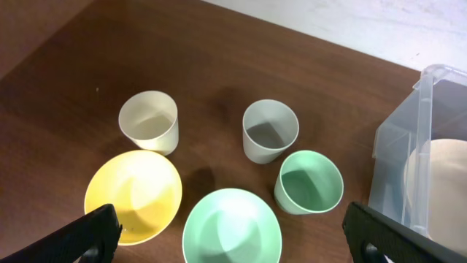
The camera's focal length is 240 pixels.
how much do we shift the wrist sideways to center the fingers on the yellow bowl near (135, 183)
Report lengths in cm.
Left by 14.6 centimeters

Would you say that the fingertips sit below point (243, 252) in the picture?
No

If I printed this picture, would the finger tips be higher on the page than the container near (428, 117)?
No

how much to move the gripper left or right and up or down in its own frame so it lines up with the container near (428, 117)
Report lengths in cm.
Right by 21.9 centimeters and down by 2.9 centimeters

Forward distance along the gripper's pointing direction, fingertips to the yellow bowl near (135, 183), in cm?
21.1 centimeters

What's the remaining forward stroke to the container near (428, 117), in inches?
6.8 inches

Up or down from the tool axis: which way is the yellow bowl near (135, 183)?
Down

